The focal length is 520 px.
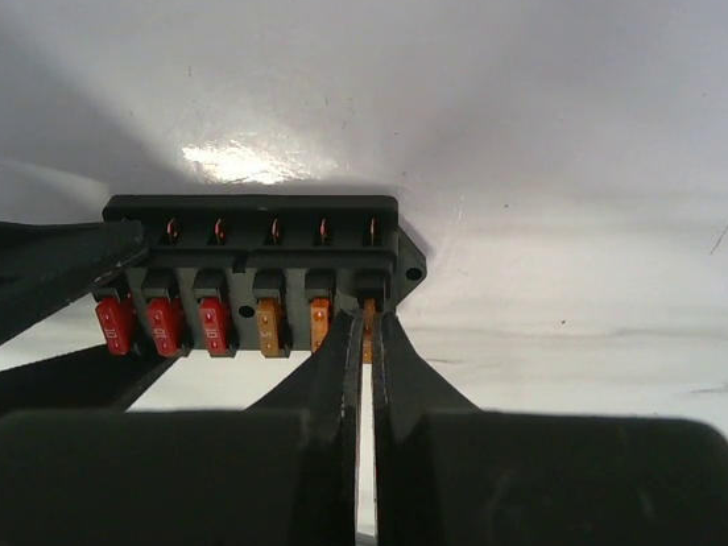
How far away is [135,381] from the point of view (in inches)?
6.60

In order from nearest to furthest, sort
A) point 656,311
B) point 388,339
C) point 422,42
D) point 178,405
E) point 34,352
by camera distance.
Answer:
point 388,339 < point 422,42 < point 656,311 < point 34,352 < point 178,405

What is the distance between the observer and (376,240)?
16.2cm

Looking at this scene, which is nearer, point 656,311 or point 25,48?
point 25,48

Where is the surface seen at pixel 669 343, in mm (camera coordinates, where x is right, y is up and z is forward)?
(122, -28, 203)

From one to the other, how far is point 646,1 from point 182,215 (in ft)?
0.472

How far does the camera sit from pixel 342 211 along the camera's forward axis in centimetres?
16.2

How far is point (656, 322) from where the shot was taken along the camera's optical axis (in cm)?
19.6

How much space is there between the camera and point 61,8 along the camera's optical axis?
13.4 cm

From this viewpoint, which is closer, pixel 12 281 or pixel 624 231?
pixel 12 281

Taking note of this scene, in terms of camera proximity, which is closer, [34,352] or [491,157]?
[491,157]

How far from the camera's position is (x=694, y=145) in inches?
5.93

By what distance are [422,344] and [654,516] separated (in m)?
0.177

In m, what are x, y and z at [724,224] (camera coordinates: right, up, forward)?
(0.120, 0.016, 0.168)

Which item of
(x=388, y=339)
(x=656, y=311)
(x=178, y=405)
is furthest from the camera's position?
(x=178, y=405)

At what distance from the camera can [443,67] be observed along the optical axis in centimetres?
14.0

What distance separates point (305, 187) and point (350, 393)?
0.092 metres

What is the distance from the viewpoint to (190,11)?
0.133 metres

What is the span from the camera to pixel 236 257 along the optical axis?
158 millimetres

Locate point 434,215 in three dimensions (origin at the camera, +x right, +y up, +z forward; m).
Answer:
(0.023, 0.019, 0.169)

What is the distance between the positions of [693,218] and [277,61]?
14.0 cm

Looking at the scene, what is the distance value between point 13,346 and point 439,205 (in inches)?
7.23

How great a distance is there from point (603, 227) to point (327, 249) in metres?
0.092
